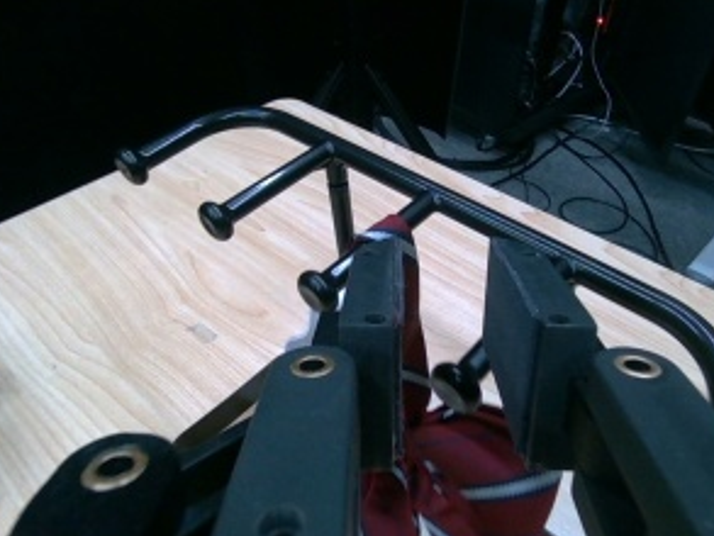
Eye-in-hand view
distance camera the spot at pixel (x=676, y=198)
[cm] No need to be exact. 151
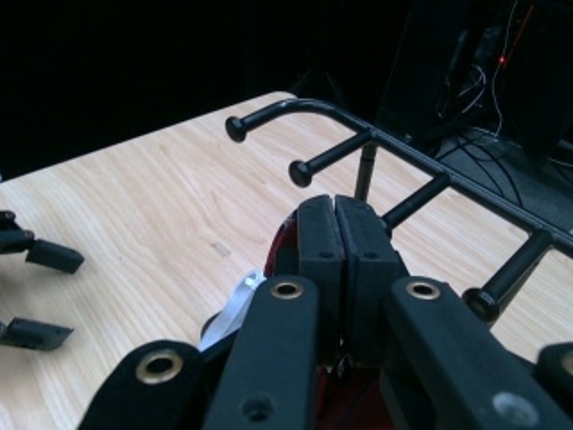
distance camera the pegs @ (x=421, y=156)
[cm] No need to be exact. 18
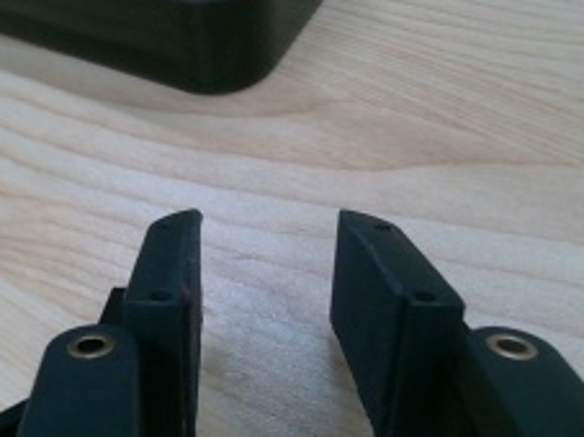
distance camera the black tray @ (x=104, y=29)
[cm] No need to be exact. 15
